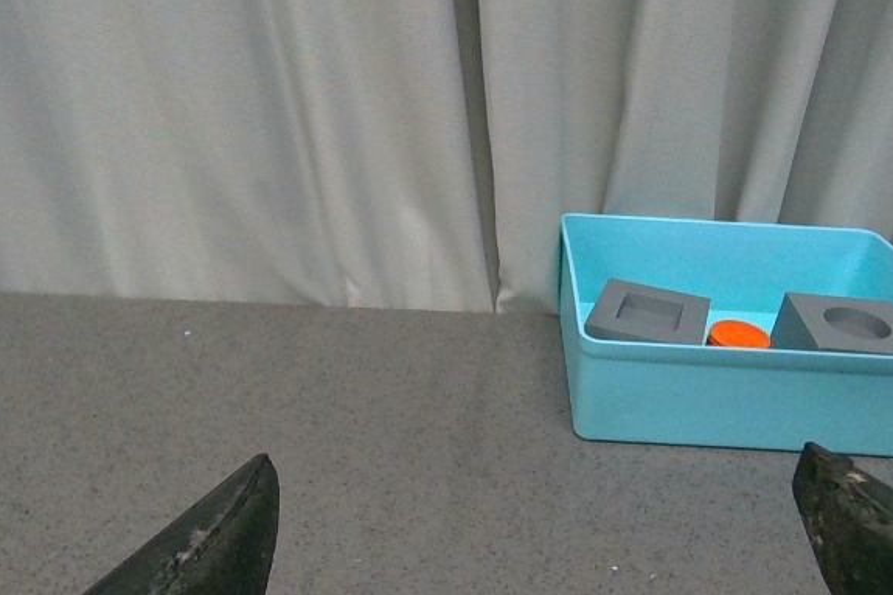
Input: With 20 cm more along my pointing direction, would I still be short of the square-recessed cube at 631,311? Answer yes or no.
Output: yes
Input: how far in front of the tool tip is the blue box at 673,393, along the approach
No need to be exact. Reply in plain English.
Output: Roughly 31 cm ahead of the tips.
Input: Am I to the right of the blue box at 673,393, meaning I should slide left? Answer yes or no.
Output: no
Input: Looking down from my wrist, is the square-recessed cube at 631,311 off to my left? Answer yes or no.
Output: no
